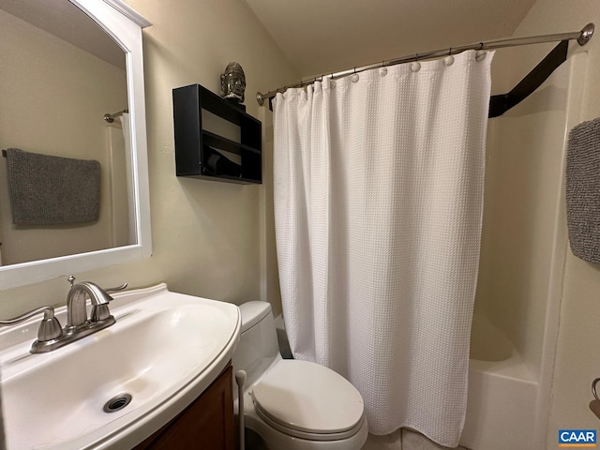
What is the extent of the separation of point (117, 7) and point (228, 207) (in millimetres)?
845

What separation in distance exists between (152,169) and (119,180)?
128mm

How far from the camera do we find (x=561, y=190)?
3.32 feet

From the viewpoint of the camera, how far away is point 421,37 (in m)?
1.63

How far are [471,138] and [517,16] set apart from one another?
113cm

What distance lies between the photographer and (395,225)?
3.72 feet

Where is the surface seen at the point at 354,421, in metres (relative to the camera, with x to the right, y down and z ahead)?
(0.21, 0.75, 0.89)

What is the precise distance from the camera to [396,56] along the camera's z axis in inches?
73.9

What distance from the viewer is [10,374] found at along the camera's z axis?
482mm

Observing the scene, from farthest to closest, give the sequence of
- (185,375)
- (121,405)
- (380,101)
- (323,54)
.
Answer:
(323,54)
(380,101)
(121,405)
(185,375)

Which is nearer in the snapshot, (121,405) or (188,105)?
(121,405)

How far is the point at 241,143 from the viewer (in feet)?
4.40

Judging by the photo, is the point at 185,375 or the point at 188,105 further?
the point at 188,105

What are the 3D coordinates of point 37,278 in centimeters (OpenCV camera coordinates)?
(-70, 14, 62)

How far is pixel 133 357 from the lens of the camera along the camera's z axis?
69 cm

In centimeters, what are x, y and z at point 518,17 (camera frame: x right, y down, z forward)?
(133, -126, 143)

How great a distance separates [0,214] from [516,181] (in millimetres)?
2294

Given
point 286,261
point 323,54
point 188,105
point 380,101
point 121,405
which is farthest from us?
point 323,54

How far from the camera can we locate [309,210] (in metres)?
1.35

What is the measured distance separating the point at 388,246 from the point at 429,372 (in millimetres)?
651

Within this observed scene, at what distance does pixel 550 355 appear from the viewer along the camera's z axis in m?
1.06

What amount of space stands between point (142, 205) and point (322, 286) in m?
0.92

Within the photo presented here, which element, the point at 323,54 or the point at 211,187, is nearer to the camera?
the point at 211,187
